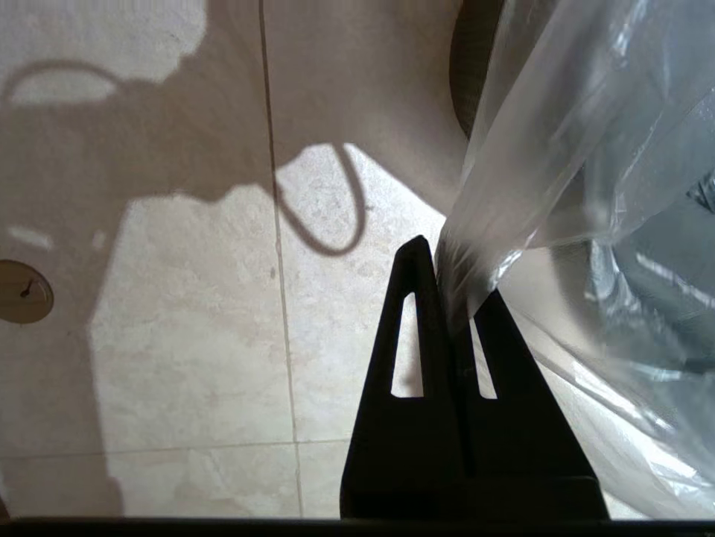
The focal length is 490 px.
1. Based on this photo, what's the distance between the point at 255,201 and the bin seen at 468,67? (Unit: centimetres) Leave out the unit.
19.8
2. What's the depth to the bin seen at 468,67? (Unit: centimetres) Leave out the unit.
35.8
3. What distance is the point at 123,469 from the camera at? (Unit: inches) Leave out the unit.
20.2
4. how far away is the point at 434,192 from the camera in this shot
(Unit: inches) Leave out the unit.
16.5
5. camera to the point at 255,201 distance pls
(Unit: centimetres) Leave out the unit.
41.4
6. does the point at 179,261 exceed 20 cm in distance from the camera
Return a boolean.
True
